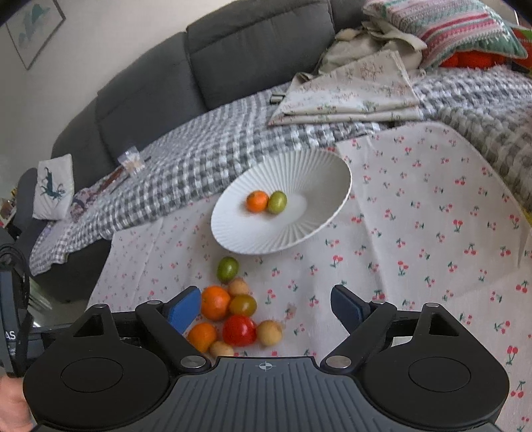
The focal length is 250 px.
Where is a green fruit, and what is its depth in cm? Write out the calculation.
Pixel: (277, 202)
Edge pixels: (273, 214), (281, 191)
Size in pixels = √((281 - 273)² + (214 - 191)²) = 24 px
Real size ≈ 3.6 cm
Distance = focal length · real size / size in pixels = 250 · 3.6 / 24 = 37.5 cm
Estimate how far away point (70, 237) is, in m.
0.734
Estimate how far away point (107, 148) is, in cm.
103.1
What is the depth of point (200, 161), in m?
0.514
